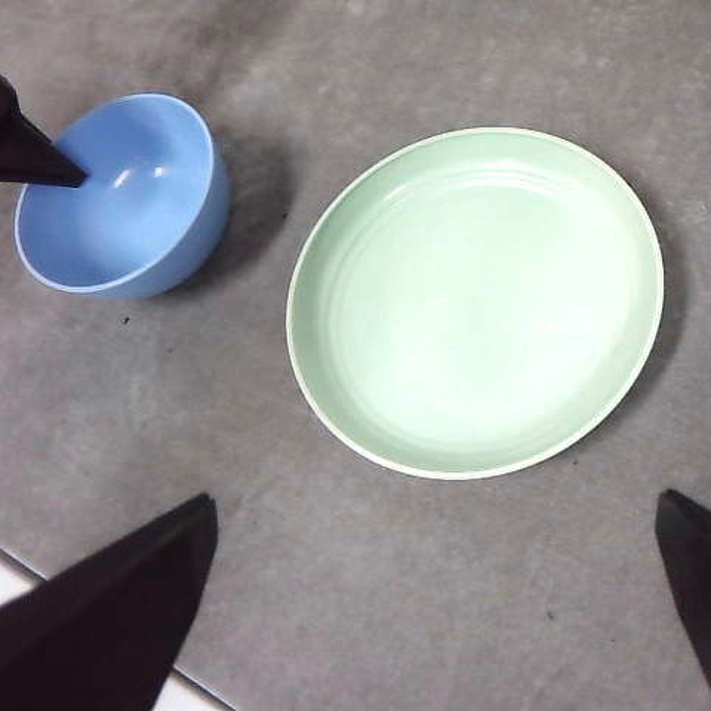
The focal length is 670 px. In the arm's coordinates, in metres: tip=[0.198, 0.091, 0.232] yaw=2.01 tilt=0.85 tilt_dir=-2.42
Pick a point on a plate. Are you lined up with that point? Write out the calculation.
Plate: at (479, 296)
Where the gripper would land if lowered vertically: (574, 605)
Offset right in the picture ≈ -0.038 m
Offset up in the picture ≈ 0.159 m
Picture right, in the arm's axes = (cos(yaw), sin(yaw)) = (cos(2.01), sin(2.01)) = (-0.425, 0.905)
Picture up, in the arm's axes = (-sin(yaw), cos(yaw)) = (-0.905, -0.425)
Move = offset right × picture right + offset up × picture up = -0.038 × (-0.425, 0.905) + 0.159 × (-0.905, -0.425) = (-0.128, -0.102) m
Target = tip + move = (0.198, 0.091) + (-0.128, -0.102) = (0.070, -0.011) m
Distance to move = √((-0.128)² + (-0.102)²) = 0.164 m
Lined up (within 0.02 m)? 0.164 ≥ 0.02, so no
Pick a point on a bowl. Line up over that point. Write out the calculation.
Bowl: at (123, 193)
Where the gripper would land if lowered vertically: (574, 605)
Offset right in the picture ≈ -0.275 m
Offset up in the picture ≈ 0.262 m
Picture right, in the arm's axes = (cos(yaw), sin(yaw)) = (cos(2.01), sin(2.01)) = (-0.425, 0.905)
Picture up, in the arm's axes = (-sin(yaw), cos(yaw)) = (-0.905, -0.425)
Move = offset right × picture right + offset up × picture up = -0.275 × (-0.425, 0.905) + 0.262 × (-0.905, -0.425) = (-0.120, -0.360) m
Target = tip + move = (0.198, 0.091) + (-0.120, -0.360) = (0.078, -0.269) m
Distance to move = √((-0.120)² + (-0.360)²) = 0.379 m
Lined up to begin with (within 0.02 m)? 0.379 ≥ 0.02, so no
